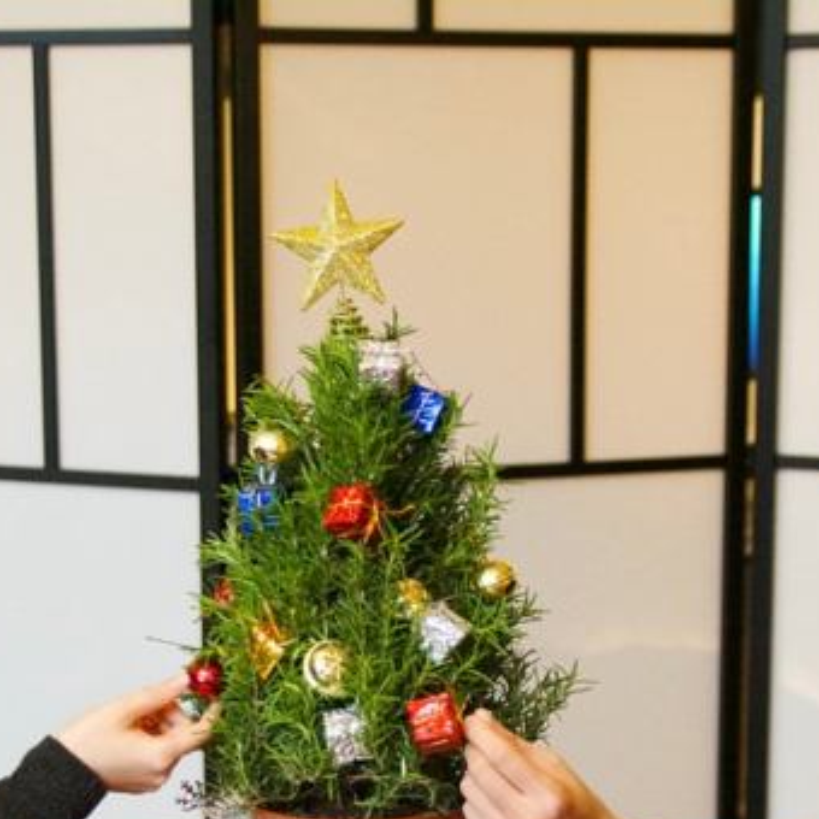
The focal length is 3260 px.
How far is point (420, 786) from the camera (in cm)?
226.9
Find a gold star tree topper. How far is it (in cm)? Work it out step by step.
Position in the image: (338, 249)
Edge pixels: (302, 309), (362, 220)
Apparent size = sqrt((362 - 302)^2 + (309 - 220)^2) = 107 px
Actual size ≈ 8.4 cm
Distance from the camera = focal length * actual size / apparent size = 3260 * 8.4 / 107 = 255.9 cm
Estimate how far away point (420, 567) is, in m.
2.30
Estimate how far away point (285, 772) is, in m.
2.27
